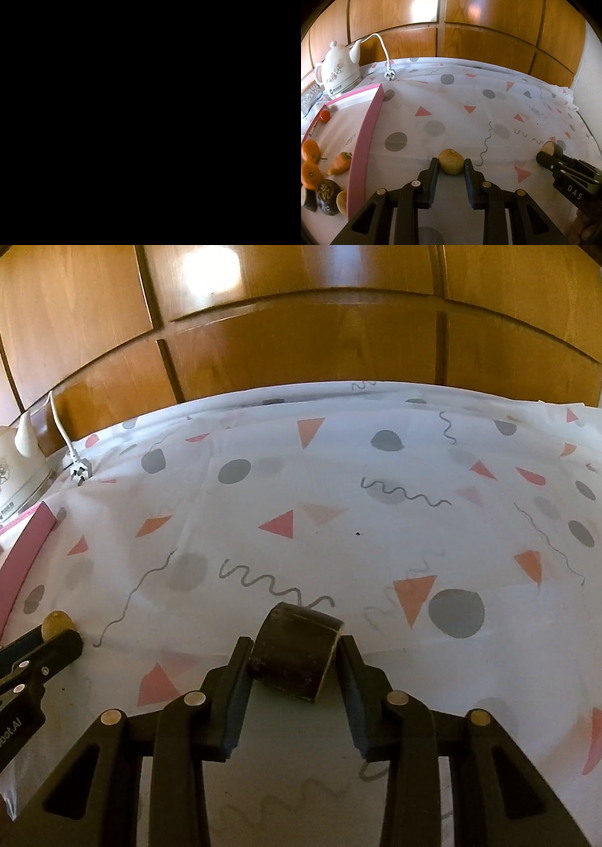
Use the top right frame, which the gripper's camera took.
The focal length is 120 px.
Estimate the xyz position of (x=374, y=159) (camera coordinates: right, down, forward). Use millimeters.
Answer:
(-89, 34, 113)

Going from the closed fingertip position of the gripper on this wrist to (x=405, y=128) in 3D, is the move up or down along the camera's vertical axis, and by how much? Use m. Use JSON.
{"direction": "up", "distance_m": 0.038}

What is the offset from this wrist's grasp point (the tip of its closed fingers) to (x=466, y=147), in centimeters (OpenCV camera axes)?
(2.0, -1.5, 1.0)

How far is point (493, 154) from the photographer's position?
13.7cm

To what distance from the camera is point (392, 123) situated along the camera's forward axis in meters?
0.154

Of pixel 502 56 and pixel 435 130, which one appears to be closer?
pixel 435 130

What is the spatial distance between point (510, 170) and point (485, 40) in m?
0.402

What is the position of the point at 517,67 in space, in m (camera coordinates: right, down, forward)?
(0.267, -0.255, 0.356)

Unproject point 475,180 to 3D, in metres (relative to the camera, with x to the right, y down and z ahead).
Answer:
(0.020, 0.039, 0.084)

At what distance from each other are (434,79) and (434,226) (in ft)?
0.853

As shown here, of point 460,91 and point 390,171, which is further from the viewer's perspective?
point 460,91

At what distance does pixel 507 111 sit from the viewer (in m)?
0.207

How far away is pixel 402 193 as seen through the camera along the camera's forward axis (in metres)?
0.065

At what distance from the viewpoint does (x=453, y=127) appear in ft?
0.528

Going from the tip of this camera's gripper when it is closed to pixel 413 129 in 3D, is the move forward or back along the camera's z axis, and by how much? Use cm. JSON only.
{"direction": "forward", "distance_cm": 2.1}

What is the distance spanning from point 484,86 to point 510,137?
148 millimetres

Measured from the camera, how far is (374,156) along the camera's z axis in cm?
11.6

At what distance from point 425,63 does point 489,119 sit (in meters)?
0.283

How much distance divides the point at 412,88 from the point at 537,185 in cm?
26.5

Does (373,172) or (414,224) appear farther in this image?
(373,172)

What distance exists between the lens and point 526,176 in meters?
0.117

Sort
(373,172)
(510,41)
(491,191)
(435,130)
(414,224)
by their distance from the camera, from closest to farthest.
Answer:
(414,224) → (491,191) → (373,172) → (435,130) → (510,41)

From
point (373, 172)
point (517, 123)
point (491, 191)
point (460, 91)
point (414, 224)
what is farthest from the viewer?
point (460, 91)

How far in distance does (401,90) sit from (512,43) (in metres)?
0.412

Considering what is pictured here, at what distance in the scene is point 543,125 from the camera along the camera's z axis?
0.194m

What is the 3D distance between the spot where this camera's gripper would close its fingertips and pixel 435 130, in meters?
0.047

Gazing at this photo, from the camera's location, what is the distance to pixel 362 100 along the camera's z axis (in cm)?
18.4
